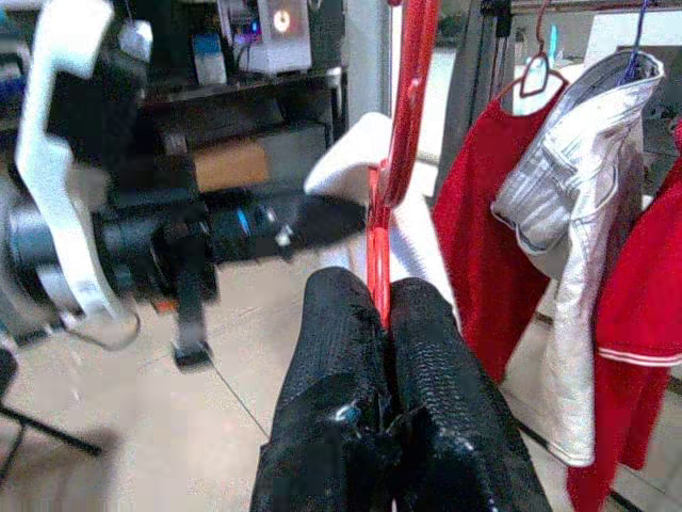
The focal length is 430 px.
The range from the camera to the spot at pixel (604, 312) is 19.6 inches.
Of the spot at pixel (480, 152) and the spot at pixel (309, 232), the shallower in depth is the spot at pixel (309, 232).
In this image, the depth of the spot at pixel (193, 224) is roughly 6.5 inches.
Looking through the camera, the spot at pixel (509, 63) is about 27.3 inches away.
The spot at pixel (366, 390) sits 2.4 inches from the camera.
The spot at pixel (590, 95) has a depth from the camera of 26.0 inches.
